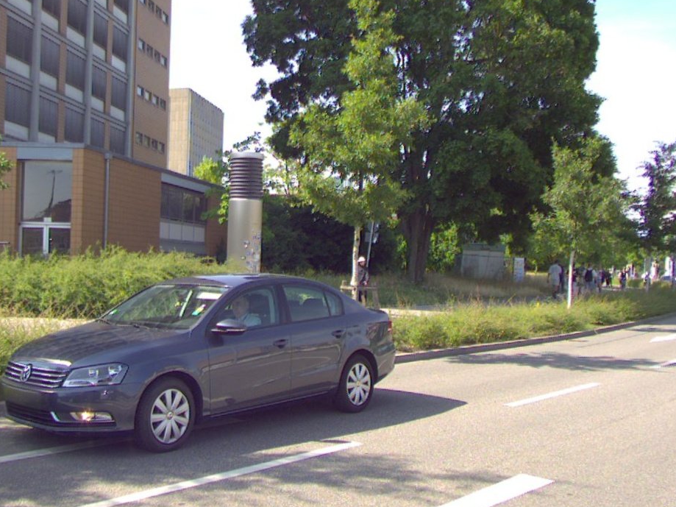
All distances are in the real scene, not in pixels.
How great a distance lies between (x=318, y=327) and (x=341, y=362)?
20.5 inches

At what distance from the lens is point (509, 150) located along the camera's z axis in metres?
30.3

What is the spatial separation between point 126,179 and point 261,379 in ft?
70.7

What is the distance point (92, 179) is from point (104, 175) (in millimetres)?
919

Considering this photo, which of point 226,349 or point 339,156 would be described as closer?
point 226,349

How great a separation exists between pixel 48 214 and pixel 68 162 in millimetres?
2485

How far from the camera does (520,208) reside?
3745cm

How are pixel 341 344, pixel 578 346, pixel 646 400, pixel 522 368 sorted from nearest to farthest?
pixel 341 344 → pixel 646 400 → pixel 522 368 → pixel 578 346

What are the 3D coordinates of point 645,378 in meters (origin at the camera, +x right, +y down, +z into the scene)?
(4.39, 1.78, 11.89)

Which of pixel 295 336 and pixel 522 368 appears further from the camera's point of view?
pixel 522 368

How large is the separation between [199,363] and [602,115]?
100 feet

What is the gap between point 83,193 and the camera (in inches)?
931

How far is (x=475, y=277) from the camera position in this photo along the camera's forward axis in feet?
146

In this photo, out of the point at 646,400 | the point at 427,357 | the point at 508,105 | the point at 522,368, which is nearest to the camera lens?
the point at 646,400

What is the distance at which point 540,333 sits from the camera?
731 inches

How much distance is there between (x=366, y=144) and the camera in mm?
12877

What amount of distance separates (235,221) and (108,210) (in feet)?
25.0

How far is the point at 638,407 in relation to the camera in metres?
9.13

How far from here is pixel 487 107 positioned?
1319 inches

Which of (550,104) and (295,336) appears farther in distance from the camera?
(550,104)

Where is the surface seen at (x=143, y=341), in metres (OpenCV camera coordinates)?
(-1.63, 0.71, 5.93)

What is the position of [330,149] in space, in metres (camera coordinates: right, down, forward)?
(-0.18, -1.75, 13.07)

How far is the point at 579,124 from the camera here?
110 feet
